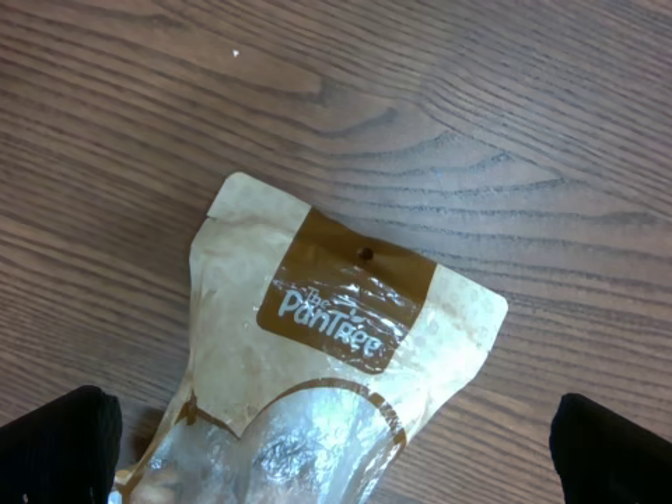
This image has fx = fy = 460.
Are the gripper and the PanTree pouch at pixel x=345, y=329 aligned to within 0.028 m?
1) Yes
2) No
2)
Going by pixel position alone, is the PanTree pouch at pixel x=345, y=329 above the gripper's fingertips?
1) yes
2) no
1)
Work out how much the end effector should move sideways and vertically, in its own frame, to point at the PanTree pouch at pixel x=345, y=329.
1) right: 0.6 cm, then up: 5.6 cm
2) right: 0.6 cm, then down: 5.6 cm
2)
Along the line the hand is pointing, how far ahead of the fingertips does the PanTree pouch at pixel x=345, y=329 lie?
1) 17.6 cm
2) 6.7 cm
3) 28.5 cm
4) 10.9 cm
4)
